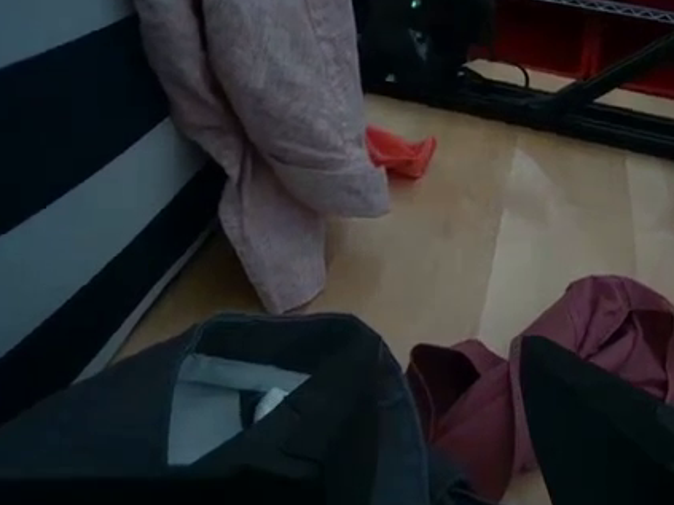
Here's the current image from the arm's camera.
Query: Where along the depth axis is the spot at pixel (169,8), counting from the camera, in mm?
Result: 268
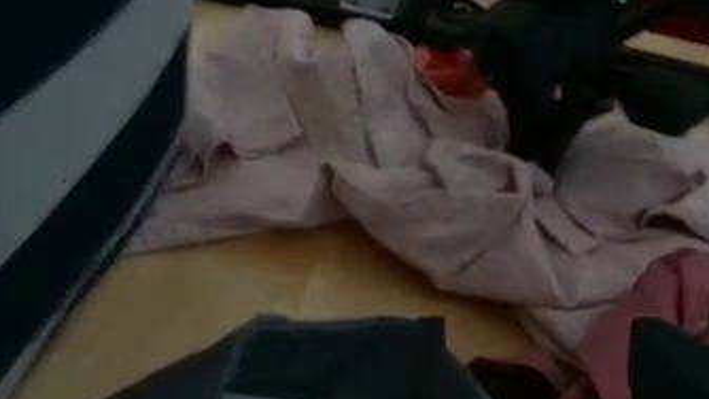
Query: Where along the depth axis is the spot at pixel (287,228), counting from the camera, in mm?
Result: 432
